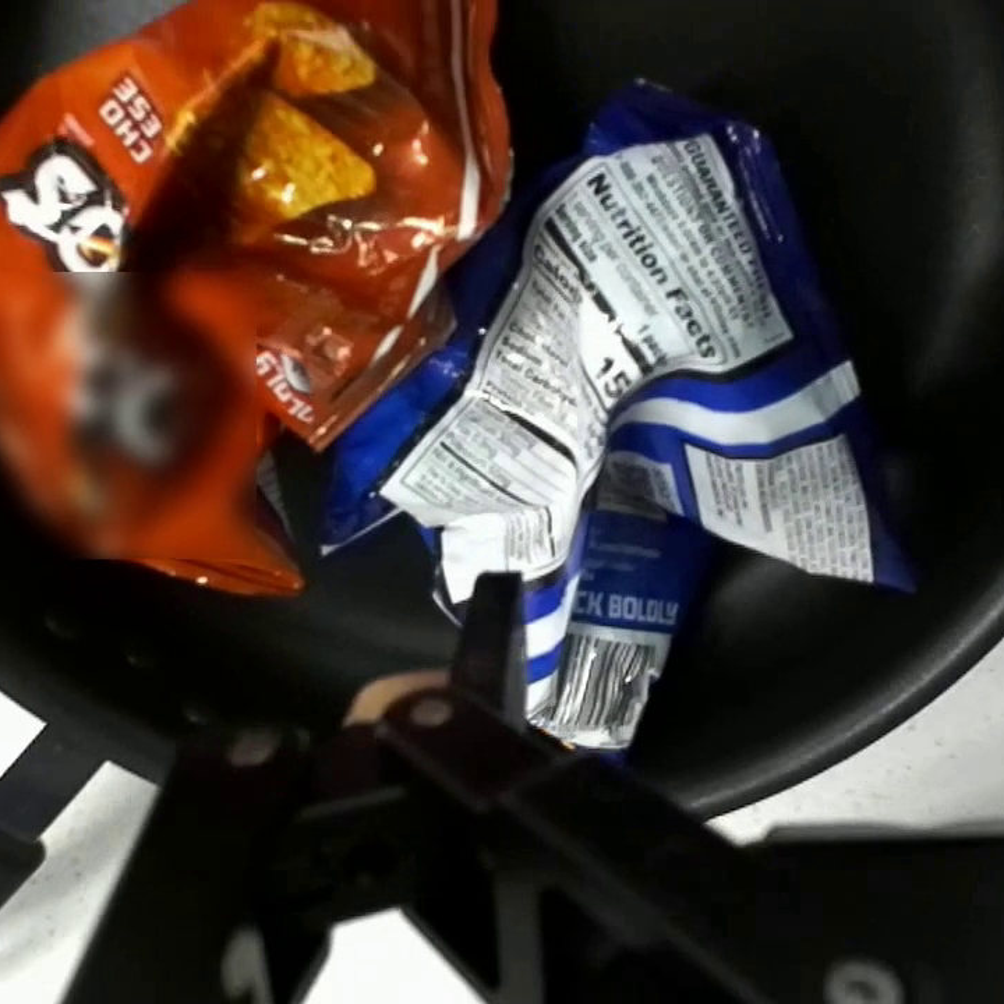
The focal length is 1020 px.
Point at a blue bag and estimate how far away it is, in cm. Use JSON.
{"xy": [741, 267], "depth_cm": 20.4}
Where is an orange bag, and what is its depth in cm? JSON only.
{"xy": [307, 251], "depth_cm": 20.4}
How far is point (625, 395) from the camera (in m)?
0.199
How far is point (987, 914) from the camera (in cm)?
8.2
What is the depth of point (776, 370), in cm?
20.4
